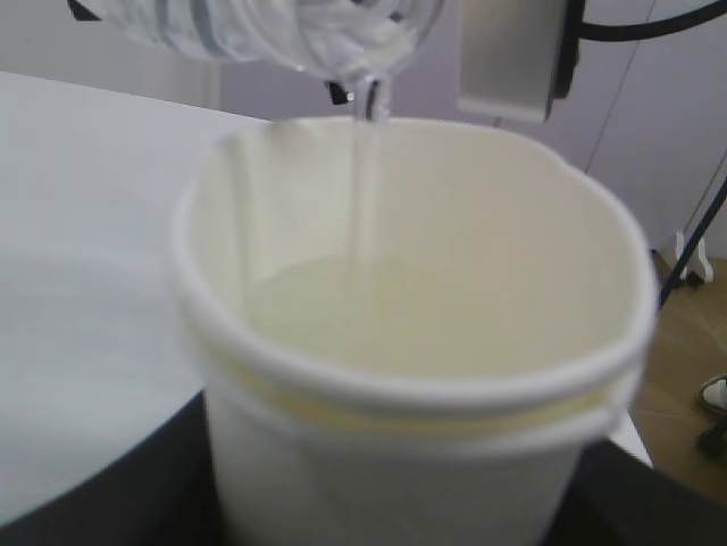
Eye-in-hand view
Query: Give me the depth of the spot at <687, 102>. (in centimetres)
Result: About 176.2 centimetres
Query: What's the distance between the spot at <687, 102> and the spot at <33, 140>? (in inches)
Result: About 74.5 inches
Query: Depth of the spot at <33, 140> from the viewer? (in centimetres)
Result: About 38.5 centimetres
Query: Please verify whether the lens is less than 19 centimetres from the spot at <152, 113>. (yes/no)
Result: No
